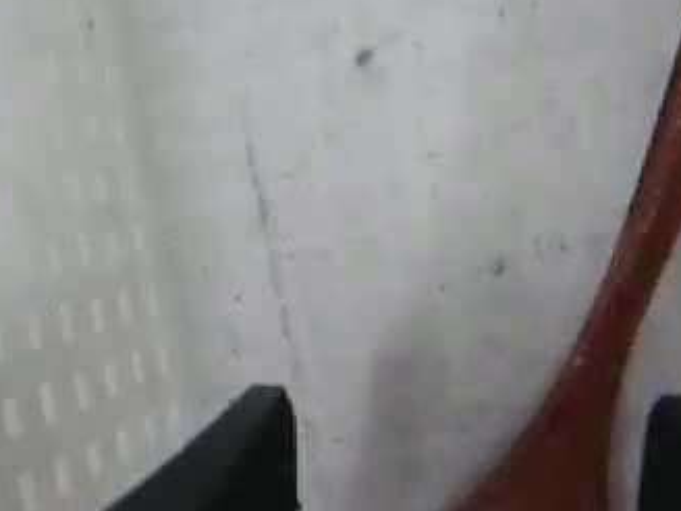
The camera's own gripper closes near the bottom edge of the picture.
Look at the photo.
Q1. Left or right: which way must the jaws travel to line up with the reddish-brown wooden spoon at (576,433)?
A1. Right

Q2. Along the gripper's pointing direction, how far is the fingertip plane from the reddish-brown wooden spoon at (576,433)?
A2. 0.032 m

